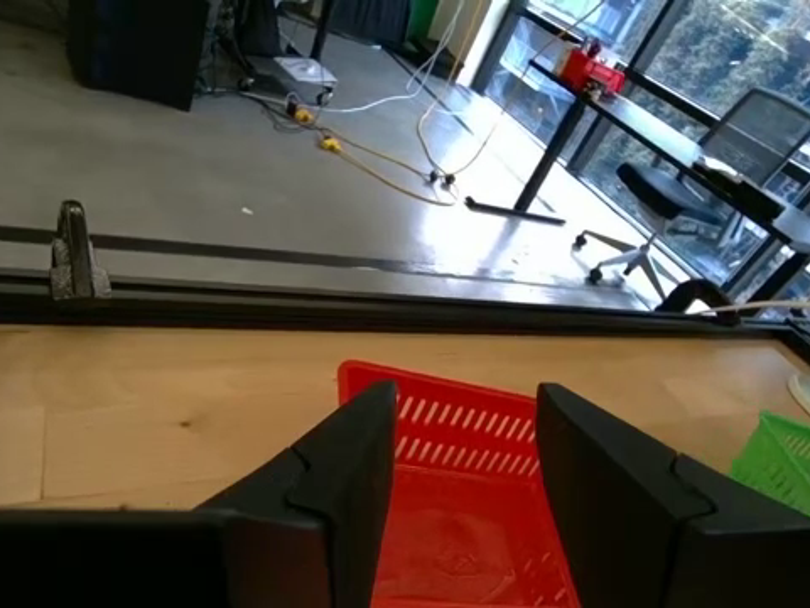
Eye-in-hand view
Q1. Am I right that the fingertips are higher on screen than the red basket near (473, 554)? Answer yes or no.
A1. yes

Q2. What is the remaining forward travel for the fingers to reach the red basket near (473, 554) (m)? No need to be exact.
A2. 0.12 m

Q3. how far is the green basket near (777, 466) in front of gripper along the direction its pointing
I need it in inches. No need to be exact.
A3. 8 in

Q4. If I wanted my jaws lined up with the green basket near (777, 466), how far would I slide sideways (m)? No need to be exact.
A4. right by 0.24 m

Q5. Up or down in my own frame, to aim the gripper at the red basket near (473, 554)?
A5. down

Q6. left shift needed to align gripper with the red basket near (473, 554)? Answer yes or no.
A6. no

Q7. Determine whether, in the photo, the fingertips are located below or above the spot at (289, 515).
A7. above

